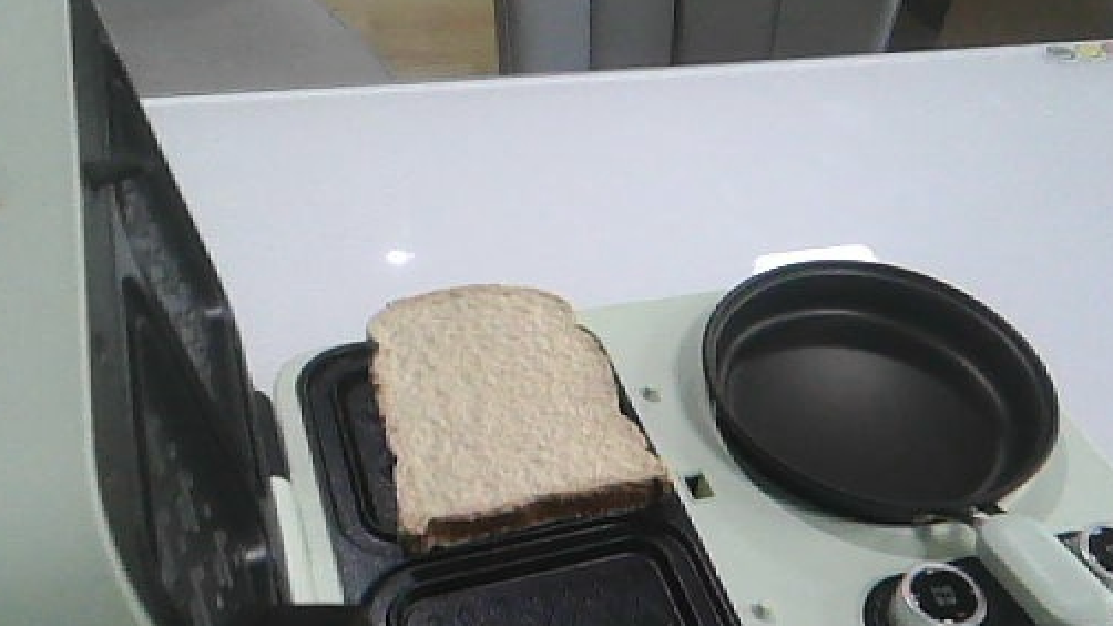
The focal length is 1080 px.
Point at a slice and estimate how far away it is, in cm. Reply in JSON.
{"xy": [511, 436], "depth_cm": 44.0}
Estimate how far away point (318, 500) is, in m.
0.427
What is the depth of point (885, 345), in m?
0.547
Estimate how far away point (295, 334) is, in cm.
57.1
